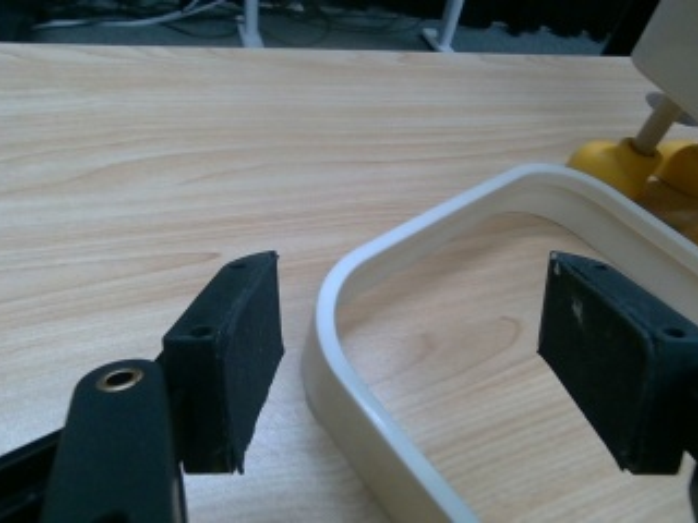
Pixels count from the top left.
<question>The surface at <158, 234> — depth? Roughly is fine.</question>
<answer>In this image, the depth of the surface at <158, 234> is roughly 0.20 m.</answer>
<question>need distance the surface at <454, 338> to the surface at <158, 234>
Roughly is fine.</question>
<answer>The real-world distance between the surface at <454, 338> and the surface at <158, 234> is approximately 0.13 m.</answer>
<question>In this photo, does the surface at <262, 238> lie less than 0.5 m from the point the shot was taken from? (Y/N)</question>
<answer>Y.</answer>
<question>Does the surface at <454, 338> lie farther from the camera than the surface at <236, 112>? (Y/N)</question>
<answer>N.</answer>
<question>Between the surface at <14, 164> and the surface at <631, 314>, which is at greater depth?</question>
<answer>Of the surface at <14, 164> and the surface at <631, 314>, the one with the larger depth is the surface at <14, 164>.</answer>
